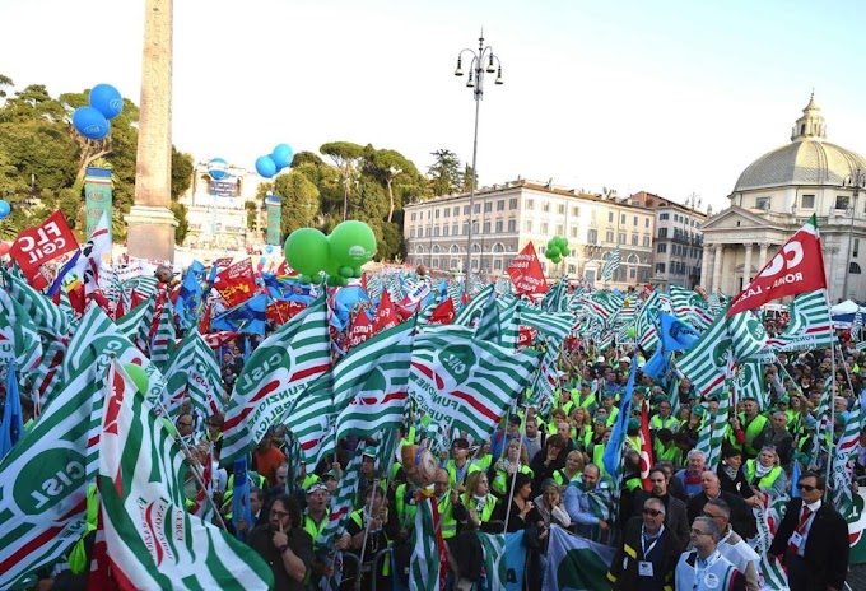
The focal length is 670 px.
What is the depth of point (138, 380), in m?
5.191
